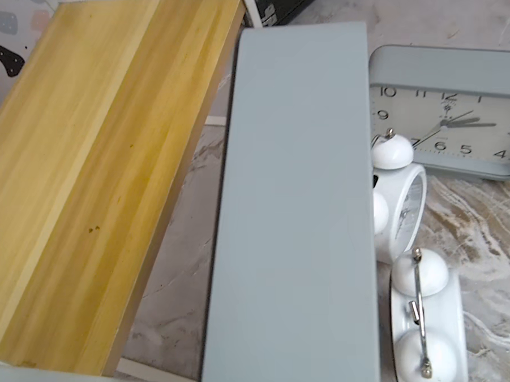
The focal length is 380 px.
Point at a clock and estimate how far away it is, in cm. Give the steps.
Pixel: (468, 102)
Endpoints: (458, 173), (464, 49)
Span in the image = √((464 − 458)² + (173 − 49)²) = 124 px
Actual span ≈ 10.7 cm
Distance = focal length × actual span ÷ span in the image = 380 × 10.7 ÷ 124 = 32.8 cm
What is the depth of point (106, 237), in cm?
23.8
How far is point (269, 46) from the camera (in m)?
0.113
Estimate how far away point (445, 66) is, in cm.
30.0
